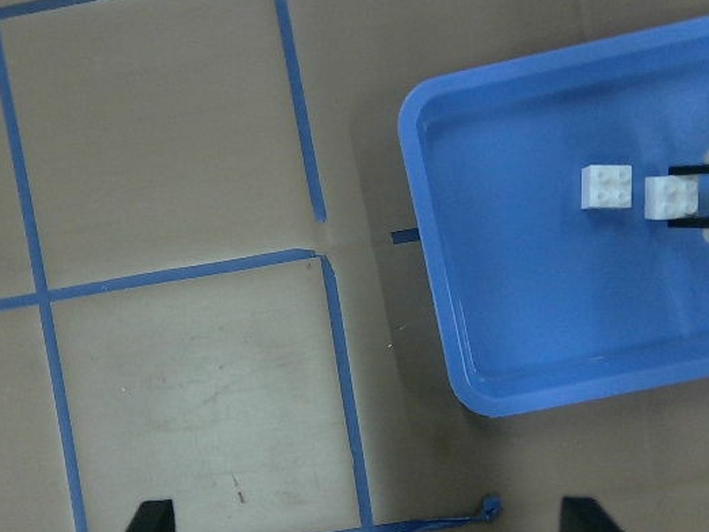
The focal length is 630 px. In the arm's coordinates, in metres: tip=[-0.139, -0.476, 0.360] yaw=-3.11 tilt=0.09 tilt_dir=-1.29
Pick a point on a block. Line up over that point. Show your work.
Block: at (606, 182)
Where the gripper would land: (347, 340)
Offset right in the image ≈ 0.207 m
Offset up in the image ≈ 0.127 m
Image right, in the arm's axes = (cos(yaw), sin(yaw)) = (cos(-3.11), sin(-3.11)) = (-1.000, -0.032)
Image up, in the arm's axes = (-sin(yaw), cos(yaw)) = (0.032, -1.000)
Move = offset right × image right + offset up × image up = 0.207 × (-1.000, -0.032) + 0.127 × (0.032, -1.000) = (-0.203, -0.134) m
Target = tip + move = (-0.139, -0.476) + (-0.203, -0.134) = (-0.342, -0.610) m
Distance to move = √((-0.203)² + (-0.134)²) = 0.243 m
Lined up before moving (within 0.02 m)? 0.243 ≥ 0.02, so no
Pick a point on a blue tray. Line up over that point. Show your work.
Blue tray: at (567, 304)
Where the gripper would land: (347, 340)
Offset right in the image ≈ 0.183 m
Offset up in the image ≈ 0.029 m
Image right, in the arm's axes = (cos(yaw), sin(yaw)) = (cos(-3.11), sin(-3.11)) = (-1.000, -0.032)
Image up, in the arm's axes = (-sin(yaw), cos(yaw)) = (0.032, -1.000)
Move = offset right × image right + offset up × image up = 0.183 × (-1.000, -0.032) + 0.029 × (0.032, -1.000) = (-0.182, -0.035) m
Target = tip + move = (-0.139, -0.476) + (-0.182, -0.035) = (-0.321, -0.511) m
Distance to move = √((-0.182)² + (-0.035)²) = 0.185 m
Lined up before moving (within 0.02 m)? 0.185 ≥ 0.02, so no
